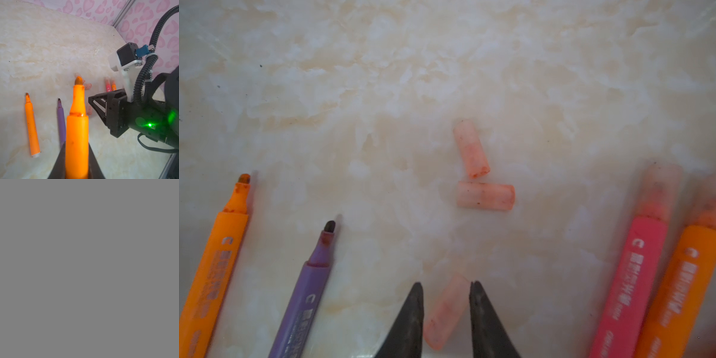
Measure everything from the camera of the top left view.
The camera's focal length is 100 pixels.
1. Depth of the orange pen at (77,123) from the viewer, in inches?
2.5 inches from the camera.
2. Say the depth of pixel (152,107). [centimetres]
Maybe 16.5 centimetres.
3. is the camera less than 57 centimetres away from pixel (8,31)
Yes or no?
yes
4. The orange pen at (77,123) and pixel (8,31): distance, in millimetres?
approx 360 millimetres
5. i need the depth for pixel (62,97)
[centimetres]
About 26.0 centimetres.
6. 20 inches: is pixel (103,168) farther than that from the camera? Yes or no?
no
